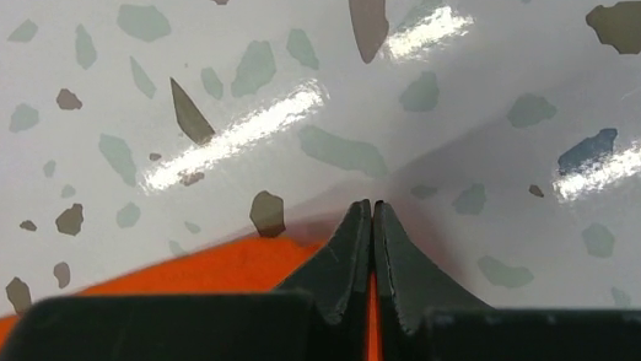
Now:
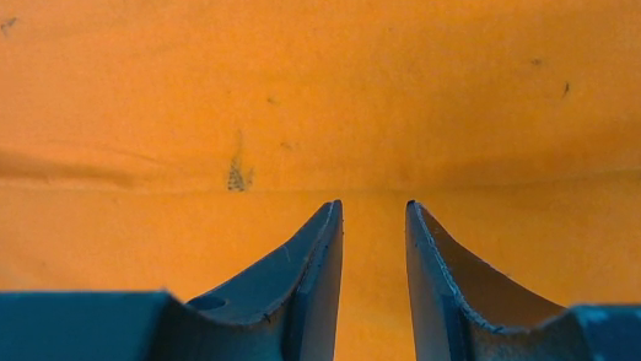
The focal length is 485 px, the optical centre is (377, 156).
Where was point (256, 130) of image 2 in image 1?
out of view
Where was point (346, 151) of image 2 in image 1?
out of view
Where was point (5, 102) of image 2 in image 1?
out of view
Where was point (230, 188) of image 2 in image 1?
out of view
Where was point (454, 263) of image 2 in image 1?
on the gripper
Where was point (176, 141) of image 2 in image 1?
out of view
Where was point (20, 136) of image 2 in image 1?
out of view
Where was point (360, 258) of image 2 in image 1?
out of view
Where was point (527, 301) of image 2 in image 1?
on the gripper
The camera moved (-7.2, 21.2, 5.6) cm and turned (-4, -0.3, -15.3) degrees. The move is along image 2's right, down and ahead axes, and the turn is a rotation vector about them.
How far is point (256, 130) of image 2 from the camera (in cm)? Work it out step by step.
In image 1: out of view, so can't triangulate
Depth by eye ~ 20.7 cm
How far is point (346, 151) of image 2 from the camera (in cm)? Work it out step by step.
In image 1: out of view, so can't triangulate
Depth by eye ~ 19.6 cm
